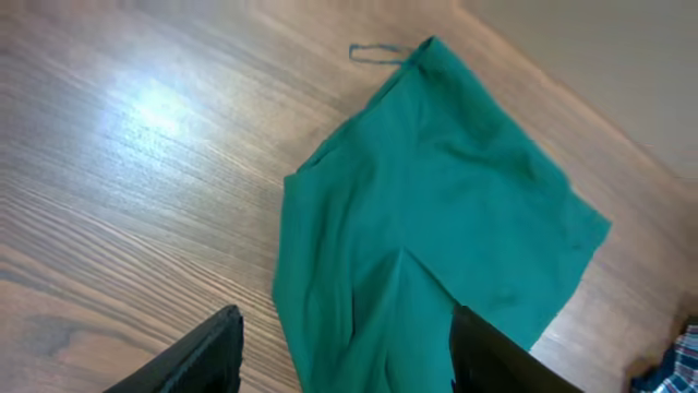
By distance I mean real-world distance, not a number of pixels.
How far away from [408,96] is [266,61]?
0.650 feet

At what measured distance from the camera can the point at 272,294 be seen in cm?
44.5

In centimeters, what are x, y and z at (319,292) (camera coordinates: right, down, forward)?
(-4.0, 12.2, 45.7)

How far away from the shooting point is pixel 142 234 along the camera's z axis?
406 mm

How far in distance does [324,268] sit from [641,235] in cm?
59.2

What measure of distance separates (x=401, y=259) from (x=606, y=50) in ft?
1.338

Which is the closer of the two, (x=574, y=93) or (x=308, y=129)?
(x=308, y=129)

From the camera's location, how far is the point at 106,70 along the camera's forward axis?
1.310 ft

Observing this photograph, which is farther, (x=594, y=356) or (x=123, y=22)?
(x=594, y=356)

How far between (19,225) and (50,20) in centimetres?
22.6

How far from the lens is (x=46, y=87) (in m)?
0.382

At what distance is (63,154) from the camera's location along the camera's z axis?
0.385m

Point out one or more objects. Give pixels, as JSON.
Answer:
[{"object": "navy-red-white plaid garment", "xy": [689, 355]}]

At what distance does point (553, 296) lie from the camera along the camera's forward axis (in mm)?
574

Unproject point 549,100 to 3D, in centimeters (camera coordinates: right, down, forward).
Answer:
(33.0, -15.9, 58.1)

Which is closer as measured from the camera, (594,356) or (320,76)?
(320,76)

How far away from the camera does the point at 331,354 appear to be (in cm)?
45.7

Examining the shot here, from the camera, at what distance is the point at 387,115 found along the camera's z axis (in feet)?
1.606
